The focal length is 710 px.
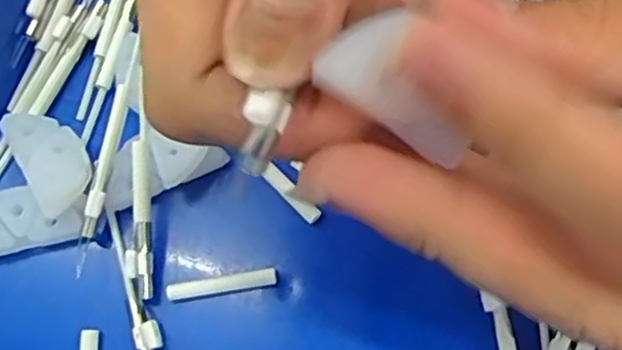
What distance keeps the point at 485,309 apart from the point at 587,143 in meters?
0.119

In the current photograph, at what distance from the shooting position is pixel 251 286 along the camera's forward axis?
216mm

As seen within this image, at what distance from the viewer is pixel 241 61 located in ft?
0.384

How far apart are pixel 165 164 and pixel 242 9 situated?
0.344 feet

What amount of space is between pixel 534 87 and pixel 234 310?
0.138 m

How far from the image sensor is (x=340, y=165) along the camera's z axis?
12.3 centimetres

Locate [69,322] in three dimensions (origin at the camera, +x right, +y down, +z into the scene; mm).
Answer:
(-74, 45, 217)

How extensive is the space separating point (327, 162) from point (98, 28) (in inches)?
5.91

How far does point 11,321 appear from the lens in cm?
21.9

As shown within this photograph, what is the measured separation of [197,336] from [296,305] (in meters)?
0.032

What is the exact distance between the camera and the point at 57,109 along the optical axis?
0.239 metres

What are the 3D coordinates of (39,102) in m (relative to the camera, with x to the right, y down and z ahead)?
(-0.090, -0.024, 0.238)

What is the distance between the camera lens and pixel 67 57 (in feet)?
0.795

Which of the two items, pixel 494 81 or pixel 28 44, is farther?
pixel 28 44

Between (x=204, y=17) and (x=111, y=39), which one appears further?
(x=111, y=39)

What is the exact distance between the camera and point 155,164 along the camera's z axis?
21.6 centimetres

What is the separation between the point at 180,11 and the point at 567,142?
0.067 meters

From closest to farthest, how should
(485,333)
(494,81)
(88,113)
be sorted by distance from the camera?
(494,81), (485,333), (88,113)

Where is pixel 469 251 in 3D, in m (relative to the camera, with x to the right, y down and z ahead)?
(0.027, 0.013, 0.118)

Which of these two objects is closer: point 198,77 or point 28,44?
point 198,77

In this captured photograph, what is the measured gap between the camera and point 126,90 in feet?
0.716

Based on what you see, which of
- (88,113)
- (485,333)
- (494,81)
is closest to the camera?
(494,81)

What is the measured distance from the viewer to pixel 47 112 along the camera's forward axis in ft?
0.783
